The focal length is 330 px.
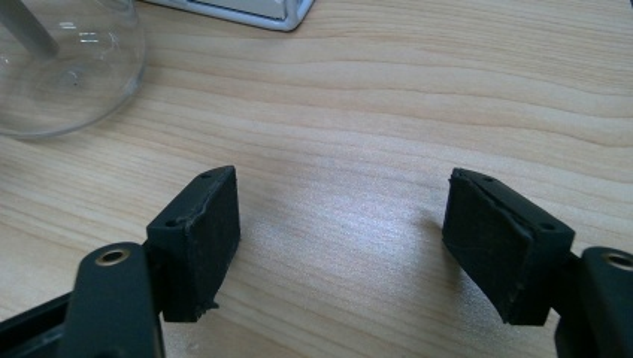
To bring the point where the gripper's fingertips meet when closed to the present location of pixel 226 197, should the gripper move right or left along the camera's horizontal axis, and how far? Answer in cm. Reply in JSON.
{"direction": "left", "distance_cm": 3.2}

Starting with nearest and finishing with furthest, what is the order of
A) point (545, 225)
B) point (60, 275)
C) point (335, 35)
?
point (545, 225) → point (60, 275) → point (335, 35)

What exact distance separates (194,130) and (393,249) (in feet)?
0.278

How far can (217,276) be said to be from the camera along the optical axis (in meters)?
0.077

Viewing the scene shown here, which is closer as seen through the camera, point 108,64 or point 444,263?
point 444,263

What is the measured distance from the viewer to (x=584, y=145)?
122 mm

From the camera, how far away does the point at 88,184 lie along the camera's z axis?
0.113 metres

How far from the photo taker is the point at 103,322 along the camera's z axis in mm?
47

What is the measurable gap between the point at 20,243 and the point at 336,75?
12.7cm

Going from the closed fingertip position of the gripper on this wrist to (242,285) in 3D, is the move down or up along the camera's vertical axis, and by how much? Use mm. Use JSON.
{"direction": "down", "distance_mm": 25}

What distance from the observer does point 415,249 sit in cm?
10.2

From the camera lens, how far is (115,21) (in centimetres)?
15.4

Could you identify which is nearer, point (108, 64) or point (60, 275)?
point (60, 275)

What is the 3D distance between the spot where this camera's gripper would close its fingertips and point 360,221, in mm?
11

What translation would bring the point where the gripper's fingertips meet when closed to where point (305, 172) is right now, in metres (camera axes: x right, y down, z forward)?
(-0.013, -0.009, 0.003)

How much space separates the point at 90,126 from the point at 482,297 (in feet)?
0.494

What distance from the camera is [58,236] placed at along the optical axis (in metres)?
0.104

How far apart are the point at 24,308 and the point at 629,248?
0.186 meters

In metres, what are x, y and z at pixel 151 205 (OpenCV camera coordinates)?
(-0.056, 0.009, 0.109)

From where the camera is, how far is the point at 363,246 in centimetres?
10.3

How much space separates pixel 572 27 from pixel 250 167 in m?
0.167

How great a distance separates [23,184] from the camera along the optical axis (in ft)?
0.370

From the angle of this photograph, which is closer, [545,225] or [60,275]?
[545,225]

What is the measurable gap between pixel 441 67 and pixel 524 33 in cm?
5.0

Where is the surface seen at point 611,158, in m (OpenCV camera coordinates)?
(0.110, -0.007, 0.120)

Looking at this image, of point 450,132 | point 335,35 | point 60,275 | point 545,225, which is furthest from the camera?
point 335,35

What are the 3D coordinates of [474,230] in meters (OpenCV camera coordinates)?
(0.038, 0.012, 0.077)
